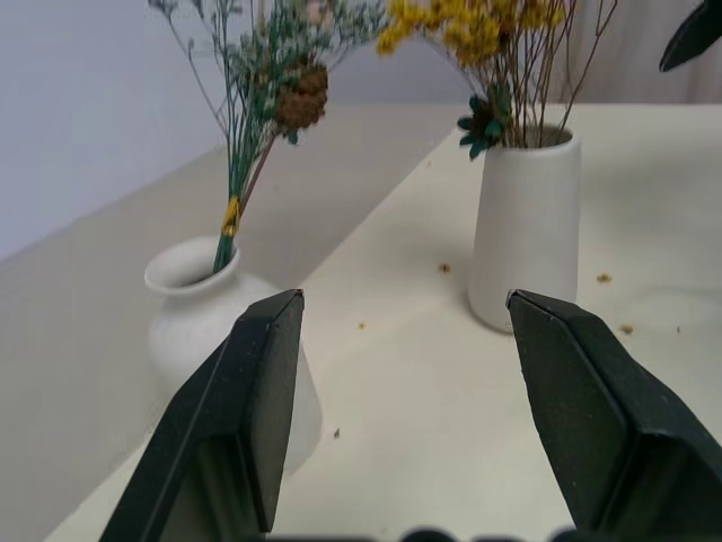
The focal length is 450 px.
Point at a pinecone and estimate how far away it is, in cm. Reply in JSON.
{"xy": [301, 102], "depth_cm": 20.9}
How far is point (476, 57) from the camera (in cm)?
20.0
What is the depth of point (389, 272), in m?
0.387
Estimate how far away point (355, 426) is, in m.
0.260
